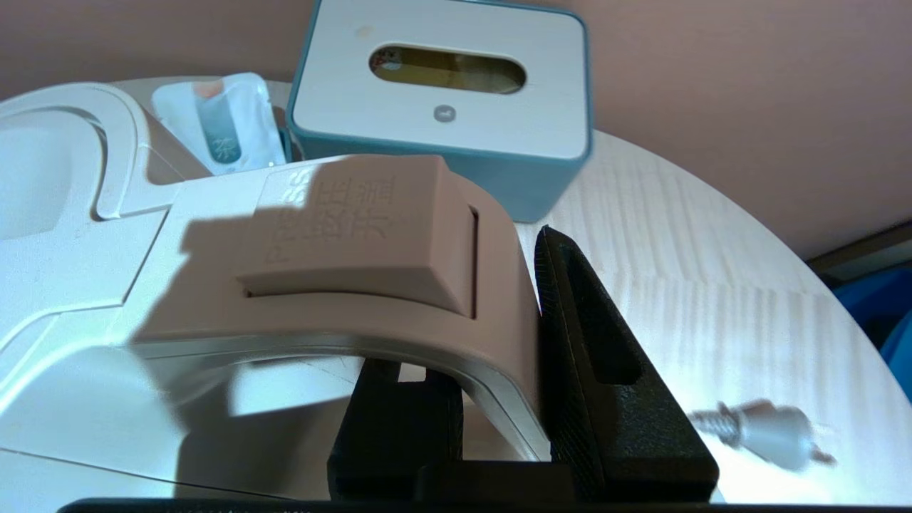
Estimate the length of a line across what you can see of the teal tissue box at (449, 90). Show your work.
Real span ≈ 16.9 cm
Edge pixels: (303, 50), (591, 130)
Apparent span = √((591 - 303)² + (130 - 50)²) = 299 px
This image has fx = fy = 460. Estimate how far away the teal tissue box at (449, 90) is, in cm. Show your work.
Depth = focal length · real span / apparent span = 460 · 16.9 / 299 = 26.0 cm
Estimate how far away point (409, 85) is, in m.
0.256
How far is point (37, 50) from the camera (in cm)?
28.6
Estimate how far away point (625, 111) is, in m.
0.373
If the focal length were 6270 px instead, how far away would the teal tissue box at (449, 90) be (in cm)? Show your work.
Depth = focal length · real span / apparent span = 6270 · 16.9 / 299 = 354.4 cm
